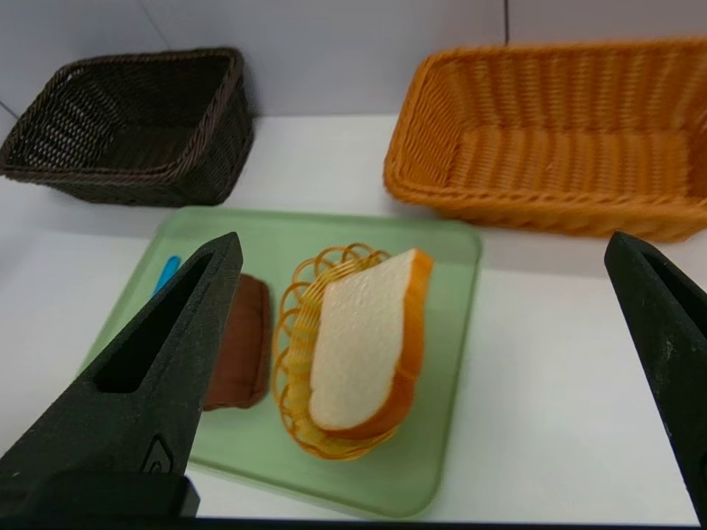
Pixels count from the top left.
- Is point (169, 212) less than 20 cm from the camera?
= No.
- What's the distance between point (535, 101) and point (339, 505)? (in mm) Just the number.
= 420
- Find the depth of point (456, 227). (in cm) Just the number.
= 45.8
